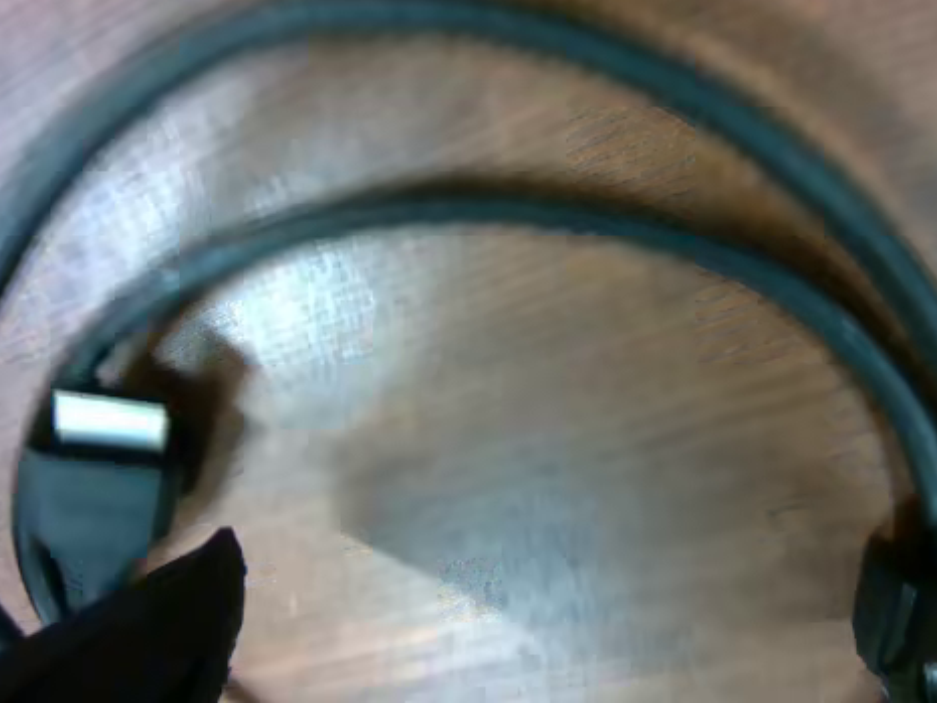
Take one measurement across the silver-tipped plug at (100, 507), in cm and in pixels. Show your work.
Actual span ≈ 2.4 cm
Endpoints: (19, 503), (172, 511)
Apparent span = √((172 - 19)² + (511 - 503)²) = 153 px
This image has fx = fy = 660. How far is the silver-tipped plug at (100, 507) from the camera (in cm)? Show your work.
Distance from the camera = focal length · actual span / apparent span = 660 · 2.4 / 153 = 10.4 cm
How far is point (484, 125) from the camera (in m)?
0.086
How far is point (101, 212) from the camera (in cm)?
10.0
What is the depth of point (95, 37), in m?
0.092
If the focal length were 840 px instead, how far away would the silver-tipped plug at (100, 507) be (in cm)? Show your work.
Distance from the camera = focal length · actual span / apparent span = 840 · 2.4 / 153 = 13.2 cm
